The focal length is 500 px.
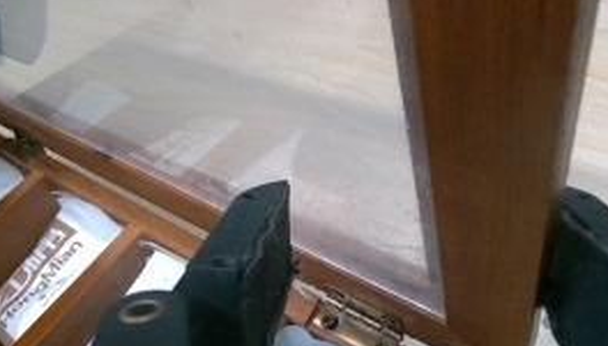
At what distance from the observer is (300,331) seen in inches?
5.38

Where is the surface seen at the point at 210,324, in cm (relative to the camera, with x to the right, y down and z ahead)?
(-1.3, 2.1, 7.1)

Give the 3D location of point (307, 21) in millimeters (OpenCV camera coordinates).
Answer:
(1, -19, 64)

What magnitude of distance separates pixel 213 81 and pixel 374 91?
0.036 metres

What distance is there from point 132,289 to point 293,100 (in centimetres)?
11.7

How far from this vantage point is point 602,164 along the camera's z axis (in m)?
0.196

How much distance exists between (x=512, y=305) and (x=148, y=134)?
0.107 meters

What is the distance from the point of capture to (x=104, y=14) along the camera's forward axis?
0.100 meters

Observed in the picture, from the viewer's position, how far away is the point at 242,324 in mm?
70

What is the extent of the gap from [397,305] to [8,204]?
16.4cm

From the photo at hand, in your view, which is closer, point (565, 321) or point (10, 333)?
point (565, 321)

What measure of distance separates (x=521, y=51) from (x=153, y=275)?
149 mm

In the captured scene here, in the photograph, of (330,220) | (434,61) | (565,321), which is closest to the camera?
(434,61)

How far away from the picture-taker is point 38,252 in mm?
206

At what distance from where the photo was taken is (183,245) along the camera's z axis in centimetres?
16.5

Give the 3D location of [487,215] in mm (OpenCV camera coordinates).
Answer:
(25, 6, 67)

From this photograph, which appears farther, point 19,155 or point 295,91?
point 19,155

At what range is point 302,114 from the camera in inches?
3.12

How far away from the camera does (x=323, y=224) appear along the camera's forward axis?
102 millimetres

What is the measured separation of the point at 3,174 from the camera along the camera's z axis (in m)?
0.233

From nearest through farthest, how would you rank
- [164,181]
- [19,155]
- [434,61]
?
[434,61]
[164,181]
[19,155]

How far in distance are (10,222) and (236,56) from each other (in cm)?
16.6

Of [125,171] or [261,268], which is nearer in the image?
[261,268]
